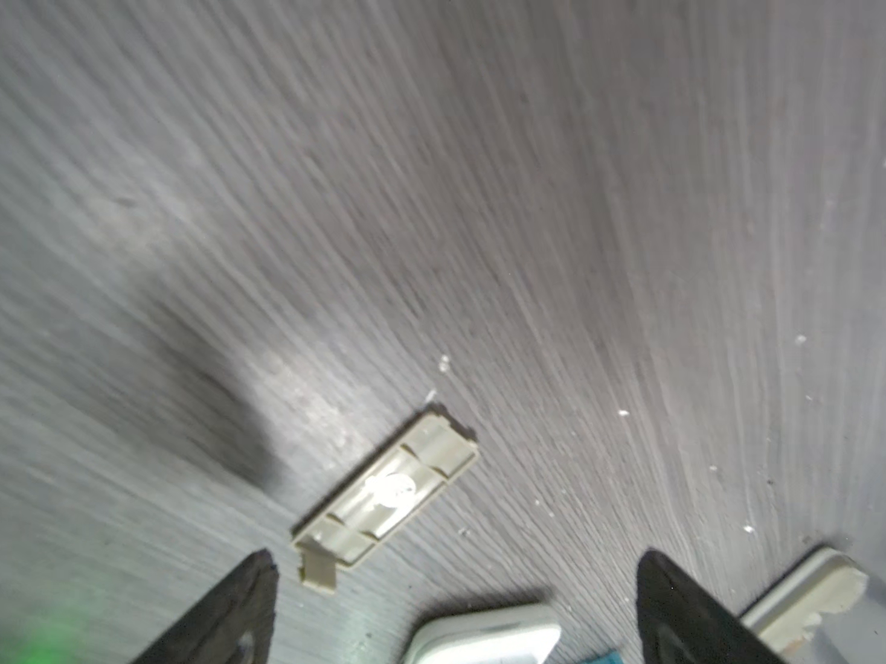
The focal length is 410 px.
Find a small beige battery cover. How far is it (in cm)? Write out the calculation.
Location: (423, 461)
Endpoints: (300, 575), (456, 430)
Size in pixels = sqrt((456 - 300)**2 + (575 - 430)**2) = 213 px
Real size ~ 5.9 cm
Distance from the camera = focal length * real size / size in pixels = 410 * 5.9 / 213 = 11.4 cm
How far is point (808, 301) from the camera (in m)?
0.138
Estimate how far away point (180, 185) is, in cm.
7.1
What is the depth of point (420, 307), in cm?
9.6
